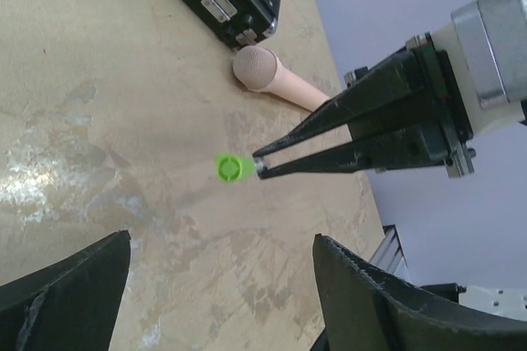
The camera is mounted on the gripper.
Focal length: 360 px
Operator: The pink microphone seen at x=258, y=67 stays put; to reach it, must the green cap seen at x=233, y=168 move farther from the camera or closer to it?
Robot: farther
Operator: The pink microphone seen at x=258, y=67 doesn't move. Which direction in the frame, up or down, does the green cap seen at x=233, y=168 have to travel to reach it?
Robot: up
